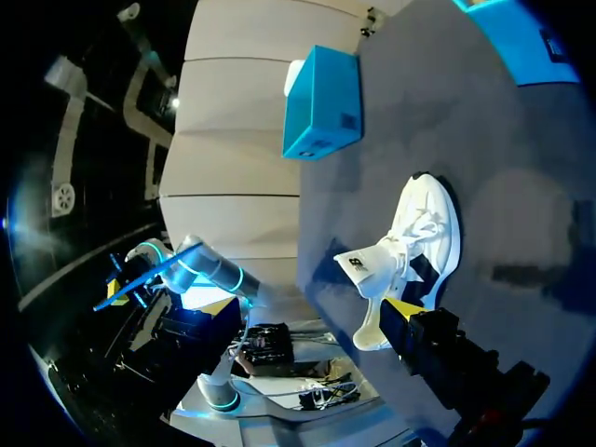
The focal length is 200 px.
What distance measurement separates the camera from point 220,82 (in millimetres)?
1362

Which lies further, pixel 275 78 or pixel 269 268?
pixel 269 268

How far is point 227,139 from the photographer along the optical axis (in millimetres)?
1655

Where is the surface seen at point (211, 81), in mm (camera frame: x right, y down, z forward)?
(-968, -1443, 1324)

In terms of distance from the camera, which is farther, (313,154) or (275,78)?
(275,78)

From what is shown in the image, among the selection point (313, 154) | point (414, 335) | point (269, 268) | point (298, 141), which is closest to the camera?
point (414, 335)

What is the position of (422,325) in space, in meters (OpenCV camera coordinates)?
(0.046, 0.039, 0.064)

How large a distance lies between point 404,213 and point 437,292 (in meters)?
0.14

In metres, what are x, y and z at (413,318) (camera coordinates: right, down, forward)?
(0.045, 0.039, 0.071)

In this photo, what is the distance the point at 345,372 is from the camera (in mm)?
1964

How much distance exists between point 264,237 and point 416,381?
182.1cm

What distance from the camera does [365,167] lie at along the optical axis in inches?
18.07

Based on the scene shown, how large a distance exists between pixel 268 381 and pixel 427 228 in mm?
3271

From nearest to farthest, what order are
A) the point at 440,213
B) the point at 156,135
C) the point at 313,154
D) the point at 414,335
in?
the point at 414,335
the point at 440,213
the point at 313,154
the point at 156,135

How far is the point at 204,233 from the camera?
1.72 meters

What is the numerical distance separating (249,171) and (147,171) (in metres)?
4.91

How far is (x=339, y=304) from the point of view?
1.954ft

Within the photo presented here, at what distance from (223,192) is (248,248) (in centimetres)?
66.4

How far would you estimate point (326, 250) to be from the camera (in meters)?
0.70

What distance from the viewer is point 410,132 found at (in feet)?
1.00

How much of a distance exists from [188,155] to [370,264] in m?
1.92

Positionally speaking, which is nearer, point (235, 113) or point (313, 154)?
point (313, 154)

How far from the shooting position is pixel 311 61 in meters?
0.45
